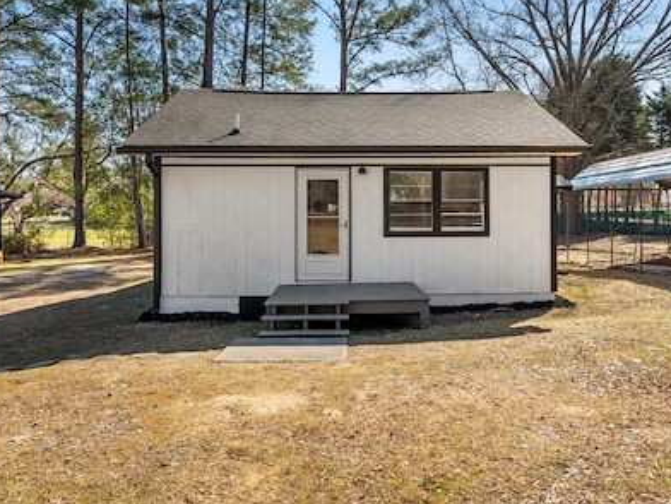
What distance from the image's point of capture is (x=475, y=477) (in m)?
2.92

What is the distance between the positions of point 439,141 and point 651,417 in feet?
15.8

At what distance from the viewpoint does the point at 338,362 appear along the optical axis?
534 centimetres

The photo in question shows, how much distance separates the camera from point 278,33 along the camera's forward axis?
22.0 m

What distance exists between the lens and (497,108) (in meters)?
9.23

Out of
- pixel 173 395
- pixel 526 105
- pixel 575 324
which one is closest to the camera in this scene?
pixel 173 395

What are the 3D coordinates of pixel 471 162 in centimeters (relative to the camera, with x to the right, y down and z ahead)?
(201, -133, 765)

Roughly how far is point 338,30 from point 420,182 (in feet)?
51.1

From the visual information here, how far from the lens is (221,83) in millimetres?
22146

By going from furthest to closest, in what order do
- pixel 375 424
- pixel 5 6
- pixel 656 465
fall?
pixel 5 6 > pixel 375 424 > pixel 656 465

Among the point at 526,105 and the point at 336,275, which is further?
the point at 526,105

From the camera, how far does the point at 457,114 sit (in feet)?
29.6

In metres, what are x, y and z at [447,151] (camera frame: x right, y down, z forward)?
(1.60, -1.43, 7.39)

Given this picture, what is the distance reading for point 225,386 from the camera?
4644 mm

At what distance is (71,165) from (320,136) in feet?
65.3

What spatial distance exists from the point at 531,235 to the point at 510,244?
34cm

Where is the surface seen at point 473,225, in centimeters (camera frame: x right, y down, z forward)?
(206, -40, 780)

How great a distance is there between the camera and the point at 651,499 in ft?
8.61

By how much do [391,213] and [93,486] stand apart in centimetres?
557

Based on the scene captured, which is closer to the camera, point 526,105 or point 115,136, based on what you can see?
point 526,105

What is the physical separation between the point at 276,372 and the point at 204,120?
4930 millimetres

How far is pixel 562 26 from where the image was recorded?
67.2ft
